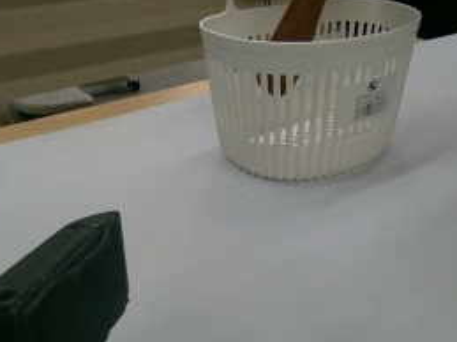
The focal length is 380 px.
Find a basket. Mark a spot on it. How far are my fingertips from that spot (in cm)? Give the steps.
Where the fingertips would meet: pixel (294, 228), depth ~ 11.4 cm
Basket: pixel (306, 96), depth ~ 24.0 cm
Forward = object depth - fingertip depth = 24.0 - 11.4 = 12.6 cm
Right of the fingertips ~ 1.8 cm
Down from the fingertips ~ -7.5 cm
Distance = sqrt(forward**2 + right**2 + down**2) = sqrt(12.6**2 + 1.8**2 + (-7.5)**2) = 14.8 cm
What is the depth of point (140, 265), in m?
0.22
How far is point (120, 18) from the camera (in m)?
1.28
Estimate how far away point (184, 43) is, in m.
1.45
